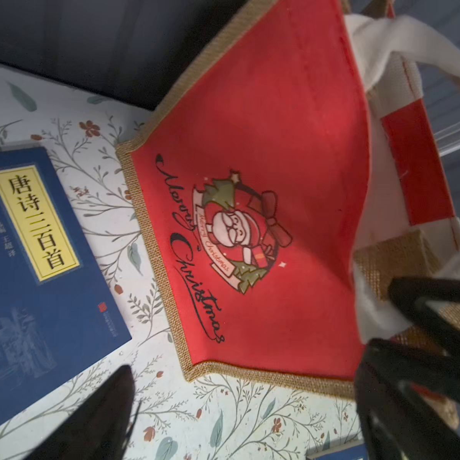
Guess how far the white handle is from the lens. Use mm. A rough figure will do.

124 mm

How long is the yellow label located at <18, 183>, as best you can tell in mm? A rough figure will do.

92 mm

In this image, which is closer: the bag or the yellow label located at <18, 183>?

the bag

